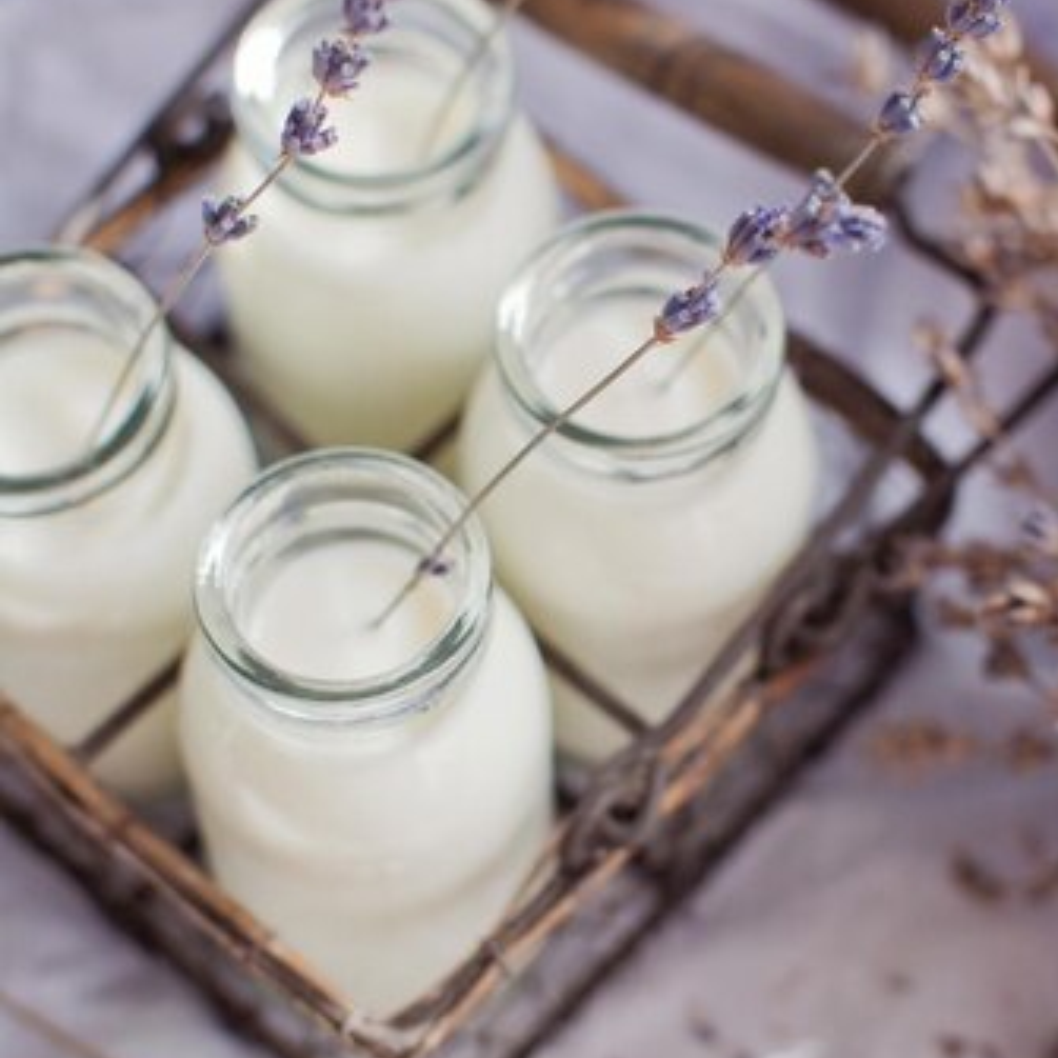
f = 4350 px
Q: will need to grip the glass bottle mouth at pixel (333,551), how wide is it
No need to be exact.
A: I'd estimate 5 centimetres.
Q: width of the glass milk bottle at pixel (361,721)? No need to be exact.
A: 6 centimetres, roughly.
